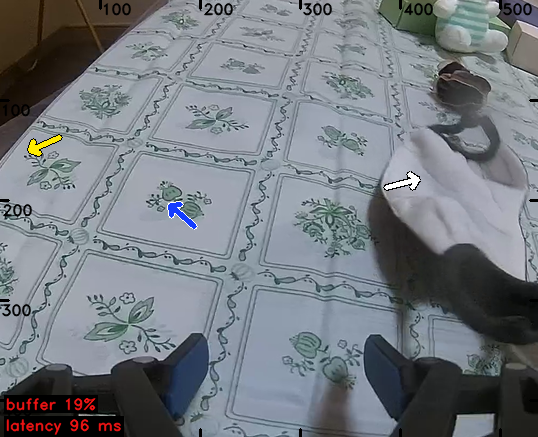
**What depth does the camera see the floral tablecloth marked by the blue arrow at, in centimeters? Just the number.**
24.5

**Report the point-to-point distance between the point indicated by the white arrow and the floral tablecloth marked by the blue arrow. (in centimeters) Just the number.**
16.3

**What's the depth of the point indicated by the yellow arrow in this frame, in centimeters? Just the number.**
26.0

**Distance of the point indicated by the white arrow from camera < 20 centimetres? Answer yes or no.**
No.

